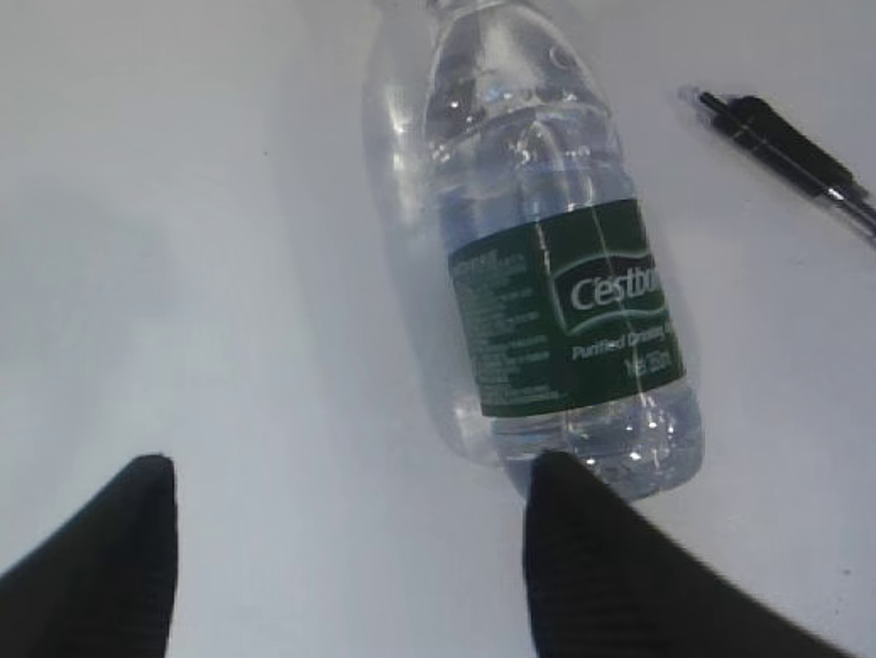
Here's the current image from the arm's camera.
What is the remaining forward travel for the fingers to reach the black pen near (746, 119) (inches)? 7.3 inches
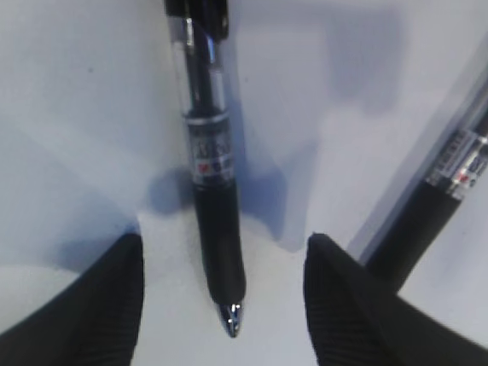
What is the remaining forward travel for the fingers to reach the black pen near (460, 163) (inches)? 0.6 inches
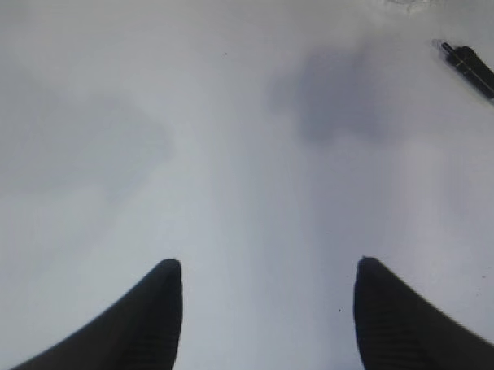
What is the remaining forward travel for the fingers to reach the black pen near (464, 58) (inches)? 7.5 inches
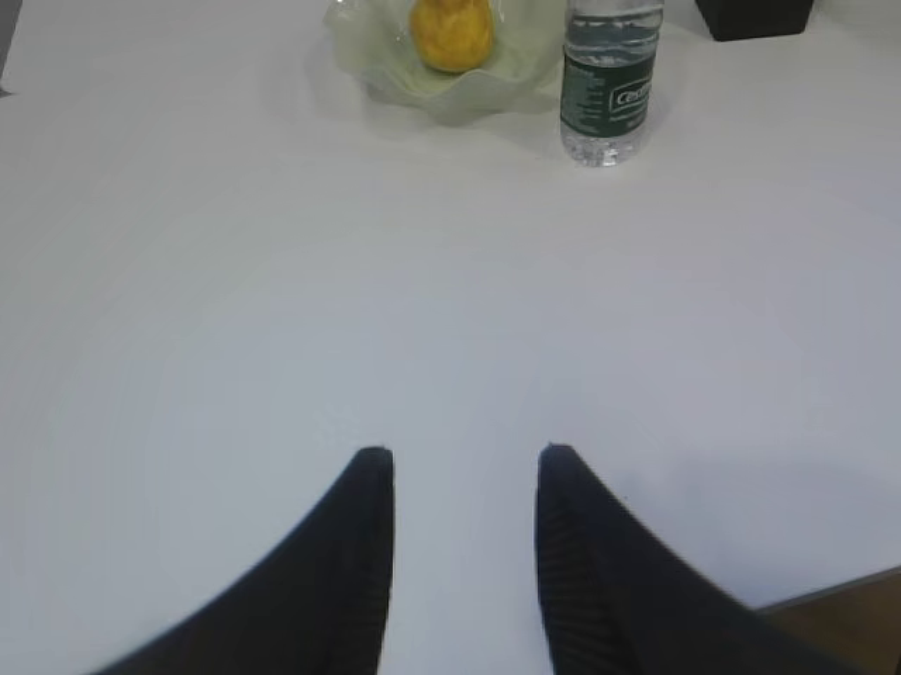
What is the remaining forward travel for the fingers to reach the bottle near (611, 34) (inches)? 13.8 inches
